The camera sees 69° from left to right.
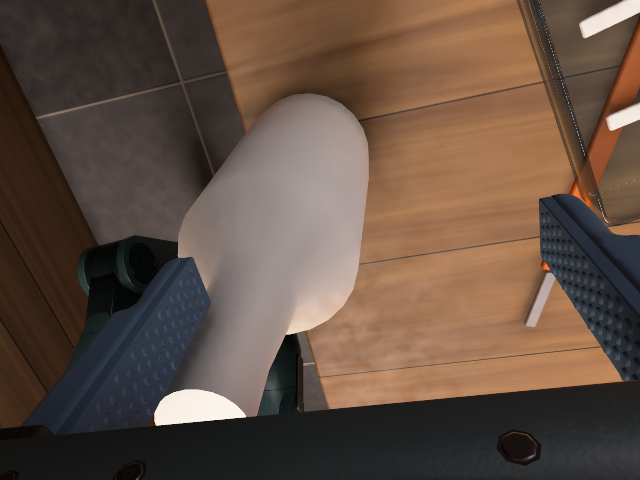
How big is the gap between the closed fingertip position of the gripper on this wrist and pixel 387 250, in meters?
0.28

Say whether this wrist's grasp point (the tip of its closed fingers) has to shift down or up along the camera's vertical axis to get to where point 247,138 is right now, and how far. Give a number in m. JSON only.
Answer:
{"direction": "up", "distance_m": 0.066}

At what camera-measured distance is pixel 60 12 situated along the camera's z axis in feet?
3.53

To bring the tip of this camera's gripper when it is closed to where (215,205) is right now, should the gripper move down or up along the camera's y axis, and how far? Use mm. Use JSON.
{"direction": "up", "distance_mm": 21}

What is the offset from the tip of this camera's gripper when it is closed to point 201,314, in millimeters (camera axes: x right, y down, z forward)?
(-53, 20, 4)

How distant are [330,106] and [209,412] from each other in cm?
25.7

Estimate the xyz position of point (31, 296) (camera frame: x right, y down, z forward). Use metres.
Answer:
(-0.676, 0.132, 1.093)

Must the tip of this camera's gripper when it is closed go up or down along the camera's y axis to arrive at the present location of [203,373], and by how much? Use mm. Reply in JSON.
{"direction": "down", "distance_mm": 35}

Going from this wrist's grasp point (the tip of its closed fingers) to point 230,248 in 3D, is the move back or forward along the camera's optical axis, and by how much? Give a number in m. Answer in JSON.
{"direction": "forward", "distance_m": 0.046}

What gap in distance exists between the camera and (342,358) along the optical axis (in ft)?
1.59

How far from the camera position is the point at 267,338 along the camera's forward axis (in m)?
0.17

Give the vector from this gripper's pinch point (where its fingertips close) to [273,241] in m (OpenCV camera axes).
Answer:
(-0.033, -0.004, 0.046)

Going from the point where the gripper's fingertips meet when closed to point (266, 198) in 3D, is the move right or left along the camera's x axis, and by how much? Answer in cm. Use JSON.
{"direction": "left", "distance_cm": 3.6}

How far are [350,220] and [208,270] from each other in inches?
2.78

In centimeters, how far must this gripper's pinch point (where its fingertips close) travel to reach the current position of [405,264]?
28.4

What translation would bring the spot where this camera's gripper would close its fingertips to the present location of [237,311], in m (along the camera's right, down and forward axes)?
(-0.042, 0.021, 0.015)

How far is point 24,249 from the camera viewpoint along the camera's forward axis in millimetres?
1095

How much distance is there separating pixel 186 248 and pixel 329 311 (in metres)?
0.08

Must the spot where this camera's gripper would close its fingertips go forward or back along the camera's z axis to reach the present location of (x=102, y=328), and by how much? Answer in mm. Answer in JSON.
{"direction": "back", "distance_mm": 25}

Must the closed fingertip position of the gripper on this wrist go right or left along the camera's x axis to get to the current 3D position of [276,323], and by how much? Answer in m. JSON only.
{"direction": "left", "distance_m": 0.029}
